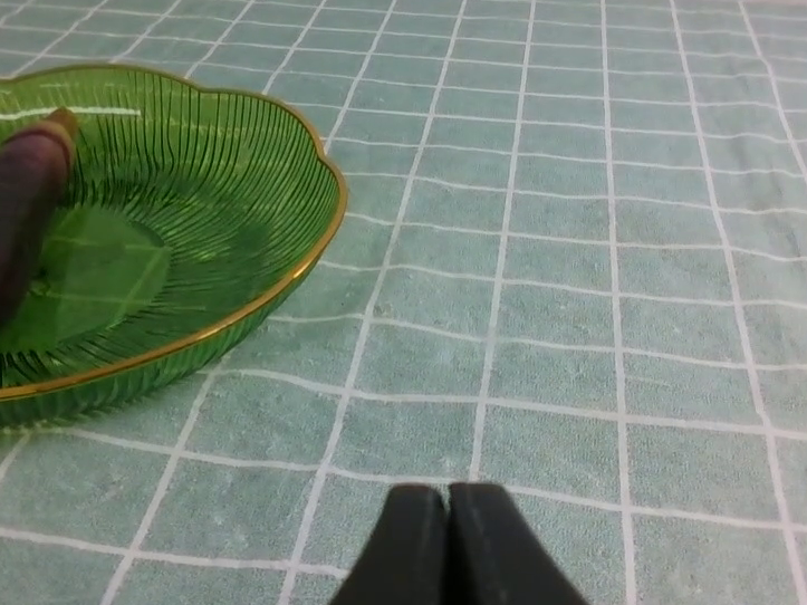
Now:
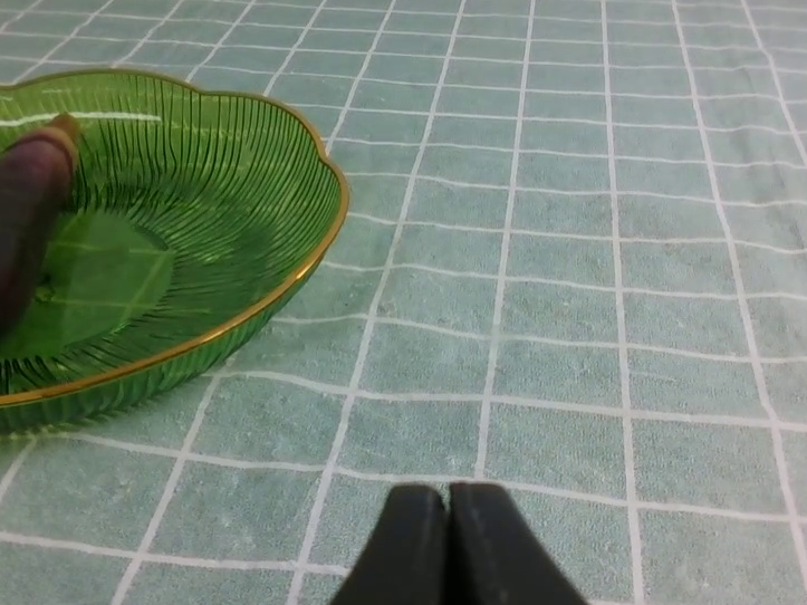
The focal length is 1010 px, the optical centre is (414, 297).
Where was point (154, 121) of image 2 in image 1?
[152, 117]
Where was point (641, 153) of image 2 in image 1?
[639, 158]
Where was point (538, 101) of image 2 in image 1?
[537, 104]
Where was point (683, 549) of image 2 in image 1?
[676, 555]
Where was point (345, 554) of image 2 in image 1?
[338, 554]
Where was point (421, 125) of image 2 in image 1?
[420, 126]
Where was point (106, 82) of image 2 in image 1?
[105, 77]
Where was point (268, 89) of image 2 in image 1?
[267, 88]
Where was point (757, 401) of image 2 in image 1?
[752, 408]
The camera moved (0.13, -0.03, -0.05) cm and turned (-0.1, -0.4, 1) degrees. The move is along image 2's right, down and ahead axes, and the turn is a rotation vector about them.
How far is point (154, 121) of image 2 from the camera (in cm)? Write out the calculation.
Match in image 1: (152, 117)
Lens distortion: small
Corrected for the turn = (152, 117) rotated by (0.1, 0.4, -1) degrees = (156, 120)
Disparity in x = 156 - 154 = 2 px, too small to triangulate
Estimated depth ≈ 48.7 cm
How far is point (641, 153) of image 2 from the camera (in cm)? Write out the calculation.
Match in image 1: (639, 158)
Lens distortion: small
Corrected for the turn = (639, 158) rotated by (0.1, 0.4, -1) degrees = (644, 152)
Disparity in x = 644 - 641 = 3 px, too small to triangulate
Estimated depth ≈ 51.4 cm
